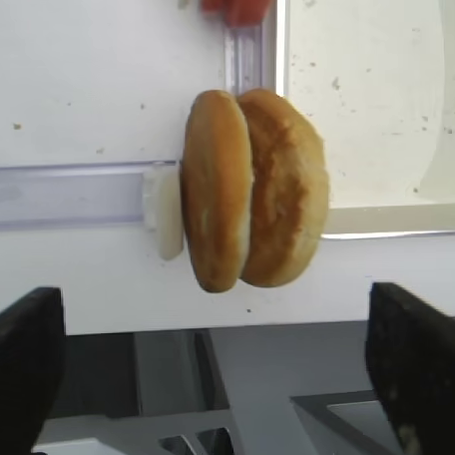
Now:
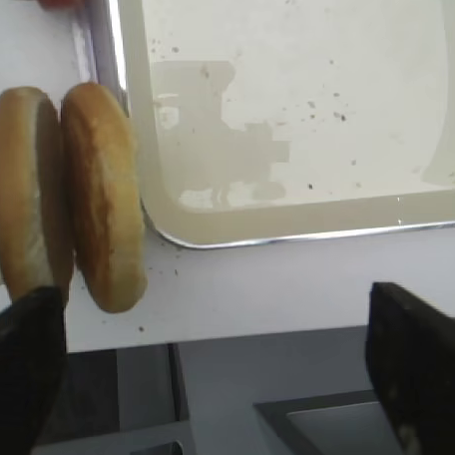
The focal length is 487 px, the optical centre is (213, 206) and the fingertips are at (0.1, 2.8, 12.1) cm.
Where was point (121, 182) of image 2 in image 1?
[315, 173]
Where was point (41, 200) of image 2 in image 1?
[250, 184]
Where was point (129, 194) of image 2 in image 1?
[322, 183]
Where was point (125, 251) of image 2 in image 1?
[312, 231]
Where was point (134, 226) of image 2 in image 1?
[324, 210]
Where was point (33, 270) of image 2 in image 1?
[240, 242]
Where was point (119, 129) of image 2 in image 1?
[309, 129]
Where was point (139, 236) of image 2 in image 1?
[324, 220]
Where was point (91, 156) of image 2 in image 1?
[279, 151]
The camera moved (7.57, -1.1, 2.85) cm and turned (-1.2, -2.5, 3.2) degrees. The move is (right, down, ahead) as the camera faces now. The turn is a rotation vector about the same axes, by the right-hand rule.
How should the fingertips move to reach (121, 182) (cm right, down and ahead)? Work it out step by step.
In image 1: (315, 173)
Lens distortion: small
With the camera's turn undone = (315, 173) rotated by (1.2, 2.5, -3.2) degrees = (335, 156)
Shift in x = 335 − 121 = 214 px
Pixels from centre = 335 − 213 = 122 px
Depth = (focal length × move right − pixels from centre × move ahead) / shift = (487 × 7.57 − 122 × 2.85) / 214 = (3686.59 − 347.7) / 214 = 3338.89 / 214 = 15.6 cm
Right of the camera = (x − centre x) × depth / focal length = (121 − 213) × 15.6 / 487 = -2.9 cm
Down from the camera = (y − centre y) × depth / focal length = (182 − 206) × 15.6 / 487 = -0.8 cm
Offset = (right, down, depth) − fingertips = (-2.9, -0.8, 15.6) − (0.1, 2.8, 12.1) = (-3.0, -3.6, 3.5) cm
Between the fingers? no
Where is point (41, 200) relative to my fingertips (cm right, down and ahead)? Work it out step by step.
In image 1: (250, 184)
Lens distortion: small
With the camera's turn undone = (250, 184) rotated by (1.2, 2.5, -3.2) degrees = (270, 171)
Shift in x = 270 − 41 = 229 px
Pixels from centre = 270 − 213 = 57 px
Depth = (focal length × move right − pixels from centre × move ahead) / shift = (487 × 7.57 − 57 × 2.85) / 229 = (3686.59 − 162.45) / 229 = 3524.14 / 229 = 15.4 cm
Right of the camera = (x − centre x) × depth / focal length = (41 − 213) × 15.4 / 487 = -5.4 cm
Down from the camera = (y − centre y) × depth / focal length = (200 − 206) × 15.4 / 487 = -0.2 cm
Offset = (right, down, depth) − fingertips = (-5.4, -0.2, 15.4) − (0.1, 2.8, 12.1) = (-5.5, -3.0, 3.3) cm
Between the fingers? no
